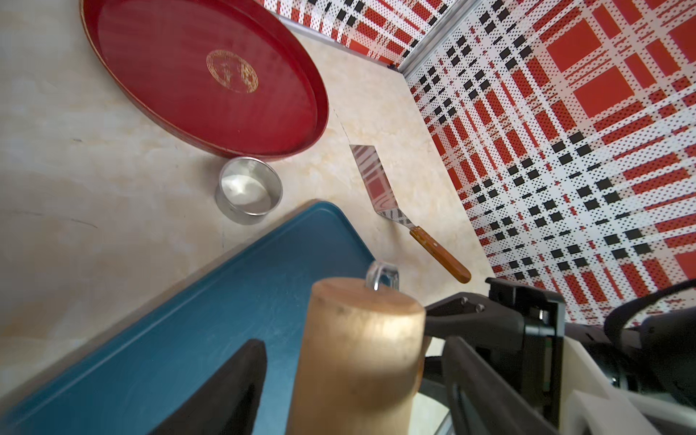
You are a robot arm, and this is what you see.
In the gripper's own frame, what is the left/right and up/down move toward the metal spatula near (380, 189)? 5.6 centimeters right, 8.6 centimeters down
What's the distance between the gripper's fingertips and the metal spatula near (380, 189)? 40.1 centimeters
